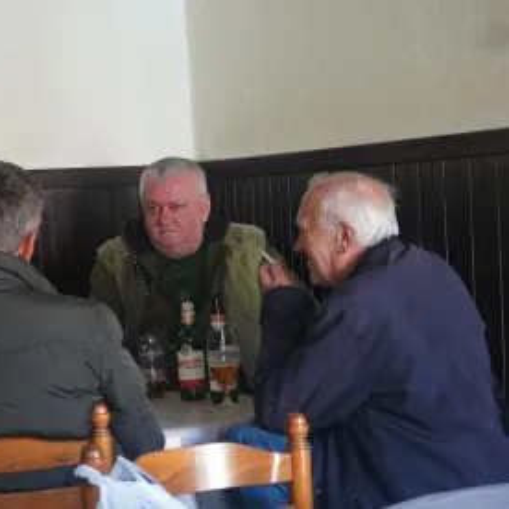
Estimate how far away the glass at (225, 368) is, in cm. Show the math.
Endpoints: (221, 321), (225, 402)
Actual span: about 18.9 cm
Span in the image = sqrt((225 - 221)^2 + (402 - 321)^2) = 81 px
Focal length: about 1160 px
Depth = focal length * actual span / span in the image = 1160 * 18.9 / 81 = 270.7 cm
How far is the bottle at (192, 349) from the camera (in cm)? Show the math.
Endpoints: (187, 299), (192, 400)
Actual span: about 24.5 cm
Span in the image = sqrt((192 - 187)^2 + (400 - 299)^2) = 101 px
Depth = focal length * actual span / span in the image = 1160 * 24.5 / 101 = 281.4 cm
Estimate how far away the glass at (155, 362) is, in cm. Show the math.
Endpoints: (149, 333), (156, 397)
Actual span: about 15.7 cm
Span in the image = sqrt((156 - 149)^2 + (397 - 333)^2) = 64 px
Depth = focal length * actual span / span in the image = 1160 * 15.7 / 64 = 284.6 cm
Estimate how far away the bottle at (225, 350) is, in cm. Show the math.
Endpoints: (218, 295), (218, 405)
Actual span: about 26.1 cm
Span in the image = 405 - 295 = 110 px
Depth = focal length * actual span / span in the image = 1160 * 26.1 / 110 = 275.2 cm
